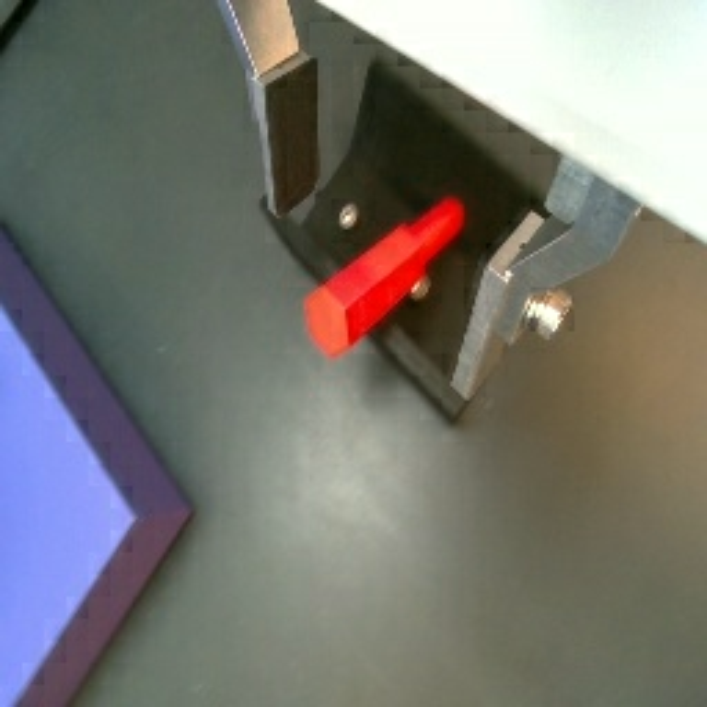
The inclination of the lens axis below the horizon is 74 degrees.
